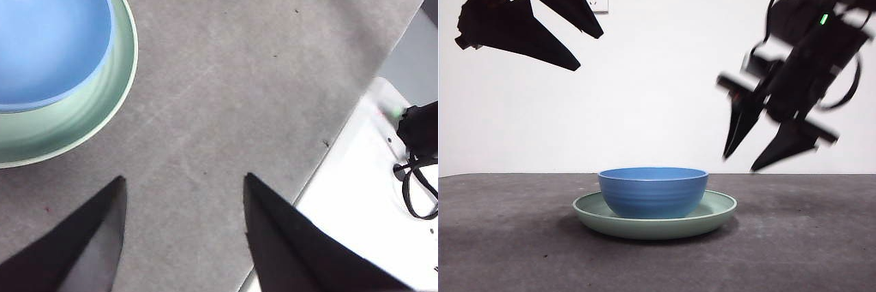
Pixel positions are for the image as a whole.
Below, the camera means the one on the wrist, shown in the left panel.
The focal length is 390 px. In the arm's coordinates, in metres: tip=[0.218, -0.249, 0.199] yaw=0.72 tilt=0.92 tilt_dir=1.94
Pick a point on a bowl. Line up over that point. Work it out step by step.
Bowl: at (0, 16)
Spot straight below the gripper: (82, 249)
Error right in the image: about -0.083 m
Error up in the image: about 0.155 m
Image right, in the arm's axes = (cos(yaw), sin(yaw)) = (cos(0.72), sin(0.72)) = (0.752, 0.659)
Image up, in the arm's axes = (-sin(yaw), cos(yaw)) = (-0.659, 0.752)
Move = error right * image right + error up * image up = -0.083 * (0.752, 0.659) + 0.155 * (-0.659, 0.752) = (-0.165, 0.062) m
Target = tip + move = (0.218, -0.249) + (-0.165, 0.062) = (0.053, -0.187) m
Length of the move = sqrt((-0.165)^2 + 0.062^2) = 0.176 m
Lined up before the move (within 0.02 m)? 0.176 >= 0.02, so no
